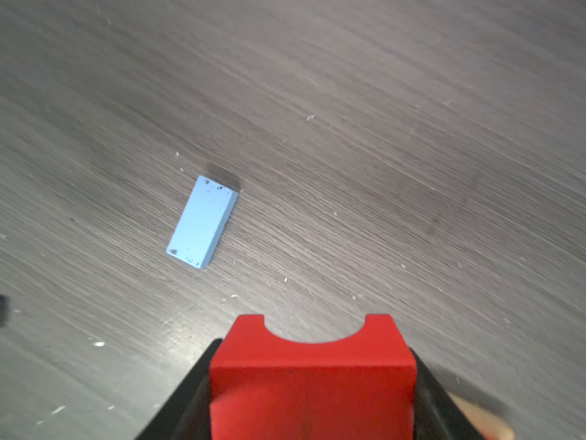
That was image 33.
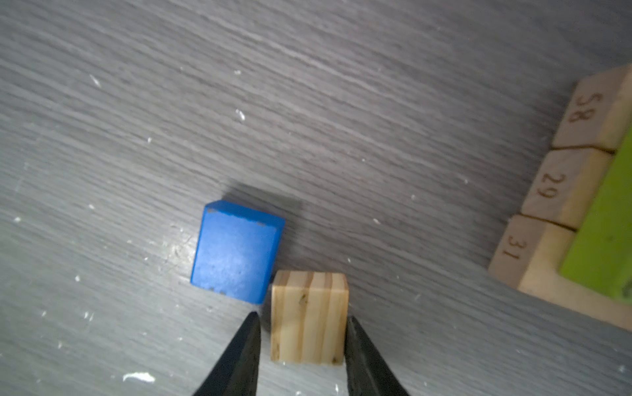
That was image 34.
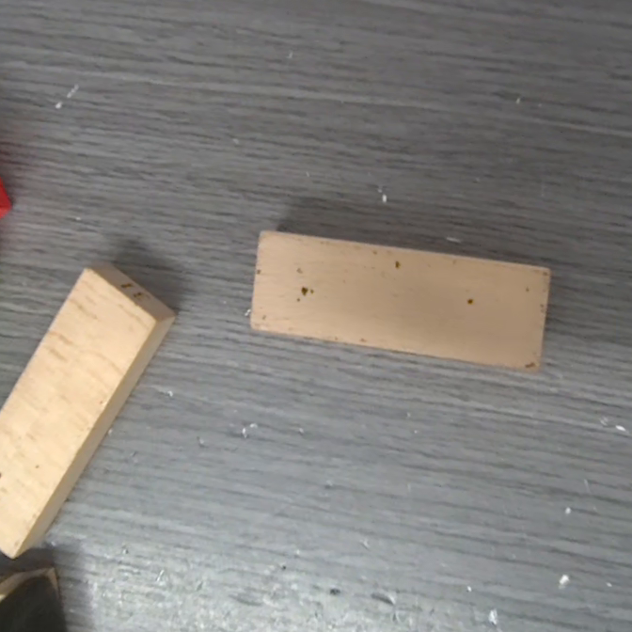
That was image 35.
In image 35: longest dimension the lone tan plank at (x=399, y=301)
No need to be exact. It's about 7cm long.
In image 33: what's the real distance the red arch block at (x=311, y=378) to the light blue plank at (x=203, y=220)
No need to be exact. About 16cm, straight-line.
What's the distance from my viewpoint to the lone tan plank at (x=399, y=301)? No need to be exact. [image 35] Looks like 16cm.
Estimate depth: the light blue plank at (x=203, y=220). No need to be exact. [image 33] About 19cm.
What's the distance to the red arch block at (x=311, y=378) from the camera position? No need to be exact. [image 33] Depth: 7cm.
